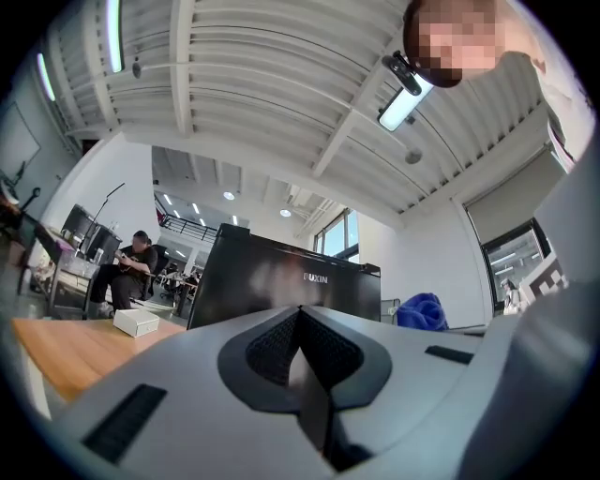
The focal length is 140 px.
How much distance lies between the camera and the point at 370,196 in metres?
2.251

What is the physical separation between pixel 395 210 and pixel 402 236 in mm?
530

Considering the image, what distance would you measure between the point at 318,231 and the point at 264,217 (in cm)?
259.4

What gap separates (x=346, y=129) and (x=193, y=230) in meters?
6.157

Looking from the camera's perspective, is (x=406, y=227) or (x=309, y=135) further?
(x=406, y=227)

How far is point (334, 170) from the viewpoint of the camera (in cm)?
193.4

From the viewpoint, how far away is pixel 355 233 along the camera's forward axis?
4.358 metres

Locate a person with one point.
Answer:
(131,268)

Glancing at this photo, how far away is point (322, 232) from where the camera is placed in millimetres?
6540

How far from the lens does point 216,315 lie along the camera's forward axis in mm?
194

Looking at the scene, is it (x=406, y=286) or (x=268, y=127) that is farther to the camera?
(x=406, y=286)

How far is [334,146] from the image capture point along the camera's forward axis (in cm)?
141.9

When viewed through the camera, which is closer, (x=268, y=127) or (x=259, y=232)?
(x=268, y=127)

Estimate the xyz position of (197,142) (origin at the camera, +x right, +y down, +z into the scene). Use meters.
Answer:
(-1.361, -1.263, 1.452)

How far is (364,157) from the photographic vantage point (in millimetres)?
1662

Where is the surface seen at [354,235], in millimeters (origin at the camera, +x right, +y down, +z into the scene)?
(1786, -40, 4363)

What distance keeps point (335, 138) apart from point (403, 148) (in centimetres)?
97.0

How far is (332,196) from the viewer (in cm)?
205.5
